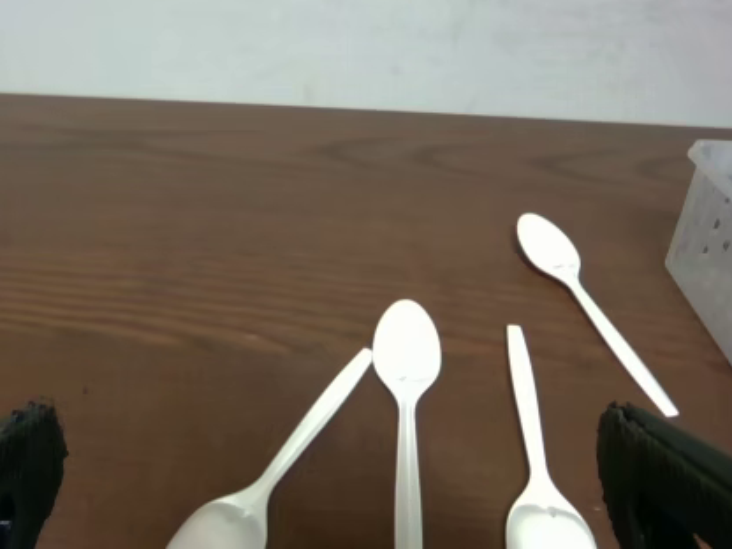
- the white spoon at (544, 523) left or right of hand: right
- EE vertical move in image to aim at the white spoon at (544, 523): down
- fingertips to the white spoon at (544, 523) along approach axis: 3 inches
